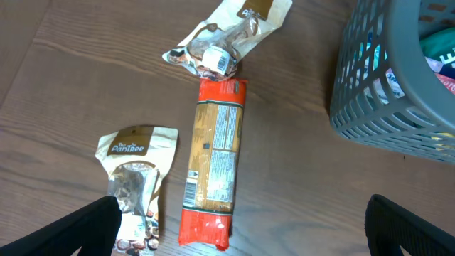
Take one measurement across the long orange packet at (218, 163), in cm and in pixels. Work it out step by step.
Actual size ≈ 8.0 cm
Endpoints: (189, 160), (236, 165)
Size in pixels = sqrt((236 - 189)^2 + (165 - 160)^2) = 47 px
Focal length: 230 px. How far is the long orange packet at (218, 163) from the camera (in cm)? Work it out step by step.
Distance = focal length * actual size / size in pixels = 230 * 8.0 / 47 = 39.1 cm
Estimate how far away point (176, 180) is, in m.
0.42
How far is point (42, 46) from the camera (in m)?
0.49
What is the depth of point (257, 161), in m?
0.41
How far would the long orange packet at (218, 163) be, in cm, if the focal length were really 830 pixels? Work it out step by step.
Distance = focal length * actual size / size in pixels = 830 * 8.0 / 47 = 141.3 cm
